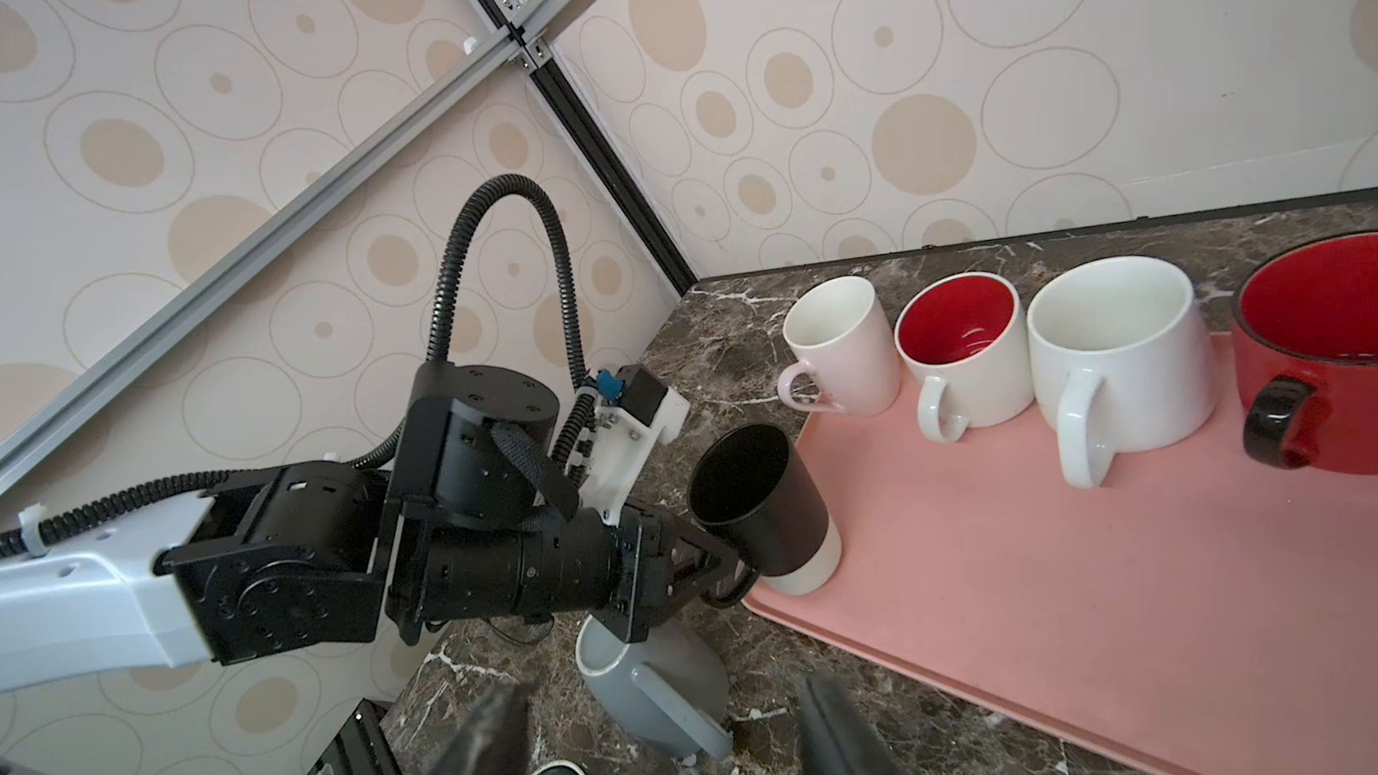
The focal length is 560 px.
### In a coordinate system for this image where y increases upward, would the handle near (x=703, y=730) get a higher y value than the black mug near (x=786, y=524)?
No

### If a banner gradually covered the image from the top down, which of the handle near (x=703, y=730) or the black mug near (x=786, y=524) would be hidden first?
The black mug

